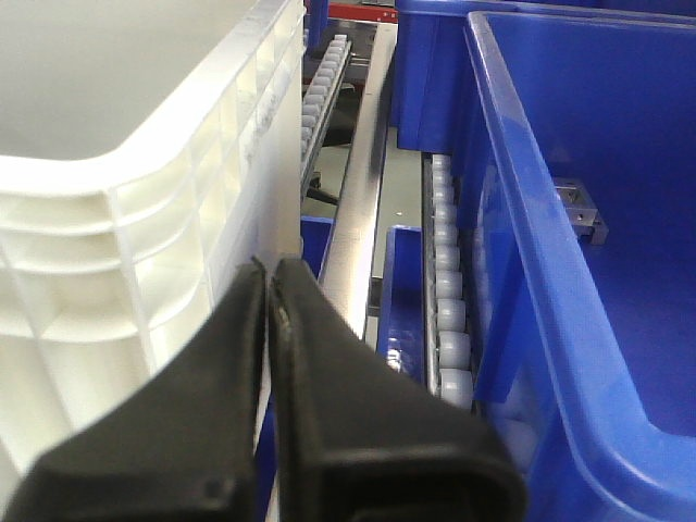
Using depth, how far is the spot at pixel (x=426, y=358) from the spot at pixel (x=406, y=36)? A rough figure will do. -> 0.33m
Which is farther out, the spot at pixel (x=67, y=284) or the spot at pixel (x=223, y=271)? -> the spot at pixel (x=223, y=271)
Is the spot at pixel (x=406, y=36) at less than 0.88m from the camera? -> yes
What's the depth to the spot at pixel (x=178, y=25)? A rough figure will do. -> 0.38m
